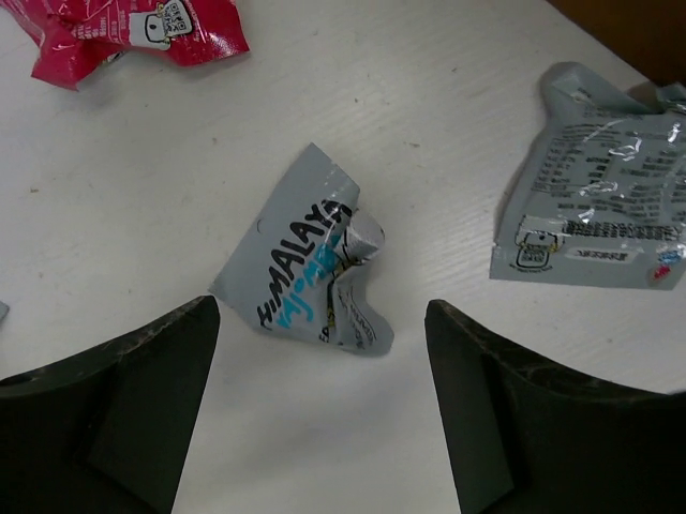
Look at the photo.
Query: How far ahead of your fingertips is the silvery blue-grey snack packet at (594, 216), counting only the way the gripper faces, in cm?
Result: 5.7
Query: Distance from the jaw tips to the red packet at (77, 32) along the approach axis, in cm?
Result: 9.9
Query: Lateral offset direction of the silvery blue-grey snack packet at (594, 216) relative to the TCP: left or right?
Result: right
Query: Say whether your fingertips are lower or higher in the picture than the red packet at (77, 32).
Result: lower
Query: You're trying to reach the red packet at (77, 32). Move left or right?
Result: left
